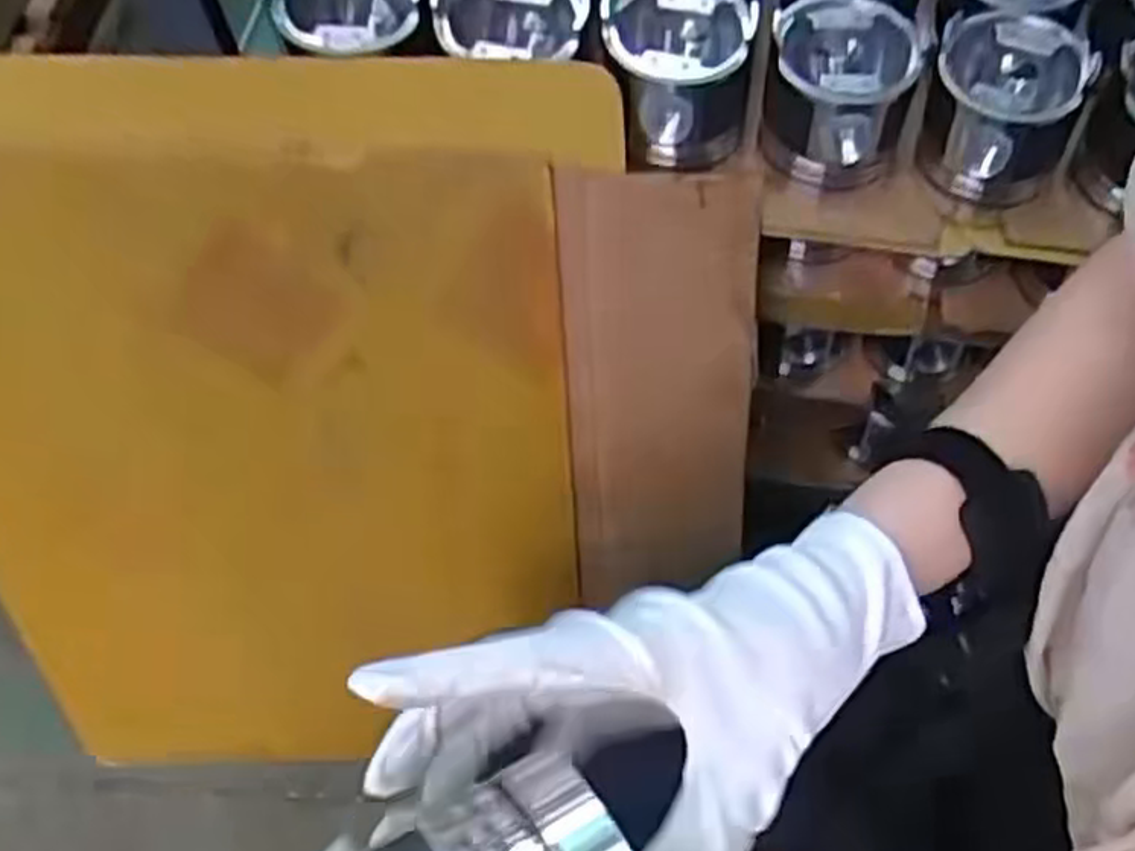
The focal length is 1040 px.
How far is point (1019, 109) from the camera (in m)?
0.666
